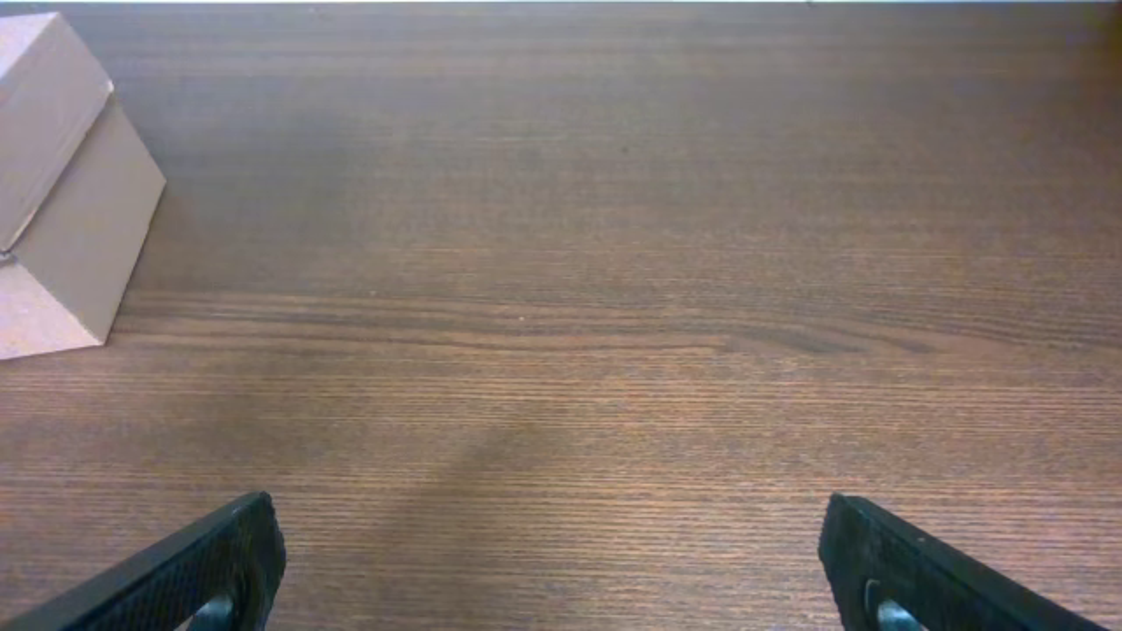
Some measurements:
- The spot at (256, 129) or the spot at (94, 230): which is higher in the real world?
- The spot at (94, 230).
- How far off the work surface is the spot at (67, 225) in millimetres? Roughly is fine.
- Around 46 millimeters.
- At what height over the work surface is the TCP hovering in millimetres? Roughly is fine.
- Around 119 millimeters.
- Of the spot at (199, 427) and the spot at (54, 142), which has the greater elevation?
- The spot at (54, 142).
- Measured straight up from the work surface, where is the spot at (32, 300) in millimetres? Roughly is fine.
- Around 35 millimeters.
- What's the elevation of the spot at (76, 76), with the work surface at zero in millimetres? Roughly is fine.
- Around 79 millimeters.
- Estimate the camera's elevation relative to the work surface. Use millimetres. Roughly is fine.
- Around 214 millimeters.
